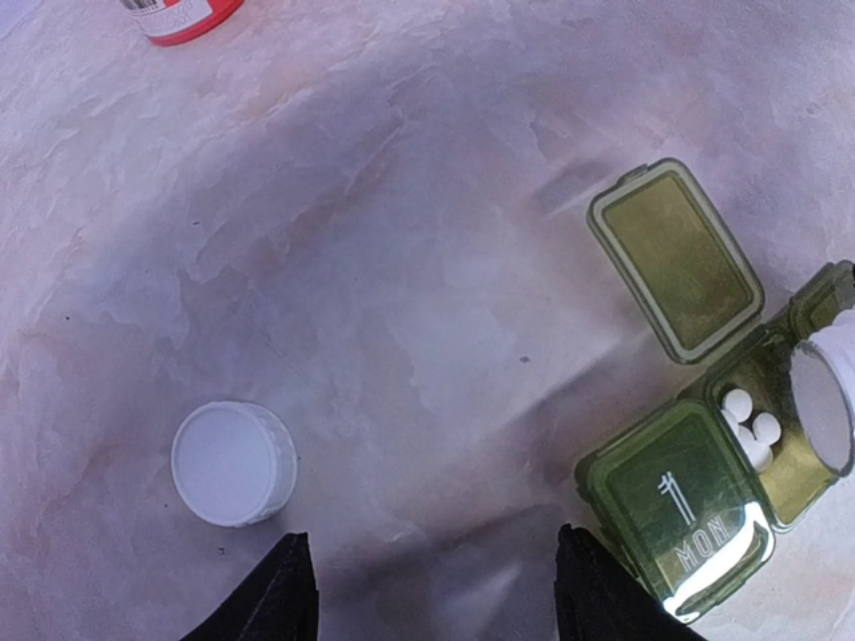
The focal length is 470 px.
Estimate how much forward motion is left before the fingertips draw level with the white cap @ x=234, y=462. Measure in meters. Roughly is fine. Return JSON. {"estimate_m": 0.01}
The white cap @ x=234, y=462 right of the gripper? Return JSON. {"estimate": false}
